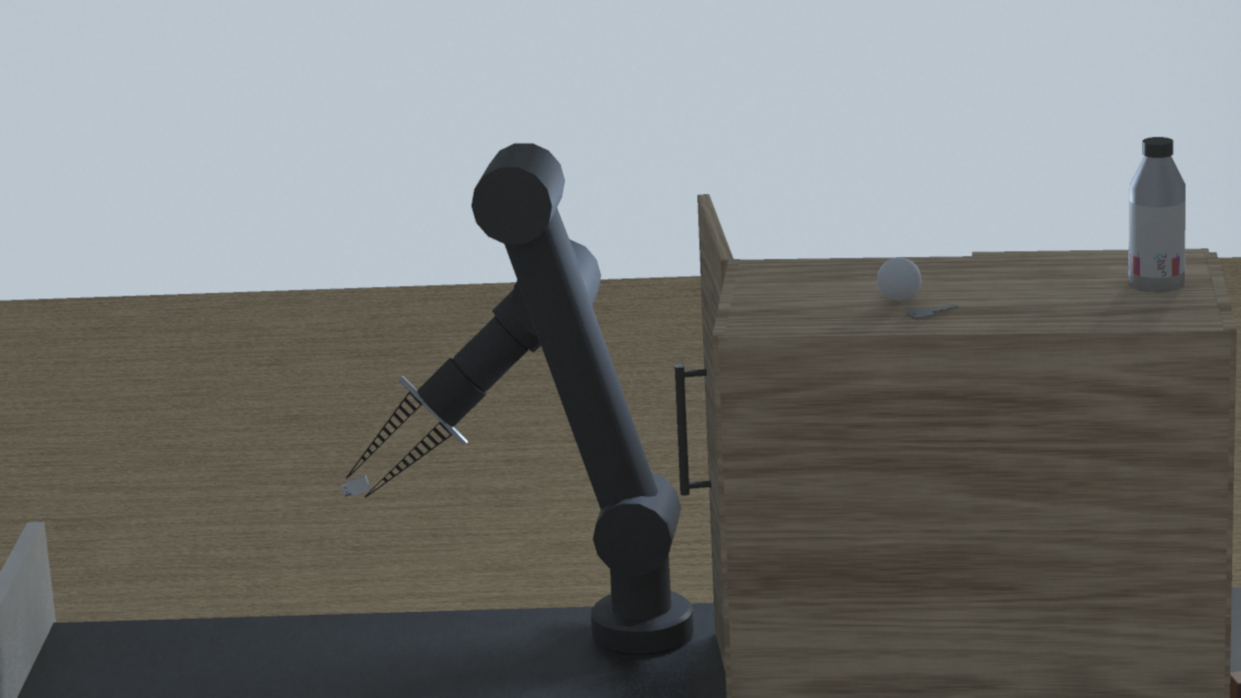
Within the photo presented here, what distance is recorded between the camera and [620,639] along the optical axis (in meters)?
3.558

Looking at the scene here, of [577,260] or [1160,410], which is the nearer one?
[1160,410]

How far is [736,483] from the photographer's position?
3031 millimetres

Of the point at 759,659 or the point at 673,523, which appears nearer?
the point at 759,659

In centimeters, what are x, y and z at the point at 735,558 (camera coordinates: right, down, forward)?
(11.2, 20.5, 305.7)

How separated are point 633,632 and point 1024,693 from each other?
1.998 feet

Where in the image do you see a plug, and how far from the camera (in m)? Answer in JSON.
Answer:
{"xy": [356, 487], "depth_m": 3.594}

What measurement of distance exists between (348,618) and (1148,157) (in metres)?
1.183

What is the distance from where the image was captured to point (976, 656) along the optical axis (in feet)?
10.063

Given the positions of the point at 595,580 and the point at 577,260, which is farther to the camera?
the point at 595,580

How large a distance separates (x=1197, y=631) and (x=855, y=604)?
33.2cm

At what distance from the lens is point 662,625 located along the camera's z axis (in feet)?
11.661

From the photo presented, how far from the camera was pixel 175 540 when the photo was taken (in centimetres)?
635.0

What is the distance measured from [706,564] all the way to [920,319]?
10.298ft

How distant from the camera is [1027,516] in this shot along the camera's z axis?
3.012 metres

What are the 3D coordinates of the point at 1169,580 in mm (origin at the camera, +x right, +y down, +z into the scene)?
(530, 223, 3020)

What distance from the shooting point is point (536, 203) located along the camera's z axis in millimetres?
3403

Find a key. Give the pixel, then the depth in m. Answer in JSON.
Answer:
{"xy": [928, 312], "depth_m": 3.011}

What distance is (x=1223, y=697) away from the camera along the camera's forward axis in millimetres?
3056
